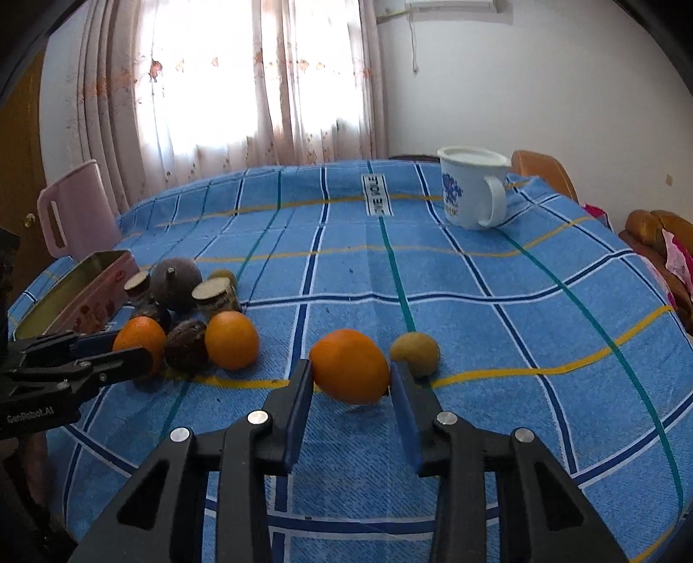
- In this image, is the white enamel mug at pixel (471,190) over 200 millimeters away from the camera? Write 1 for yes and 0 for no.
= 1
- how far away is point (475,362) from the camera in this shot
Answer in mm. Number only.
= 149
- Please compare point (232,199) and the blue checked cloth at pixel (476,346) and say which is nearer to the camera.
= blue checked cloth at pixel (476,346)
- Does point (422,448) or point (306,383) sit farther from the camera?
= point (306,383)
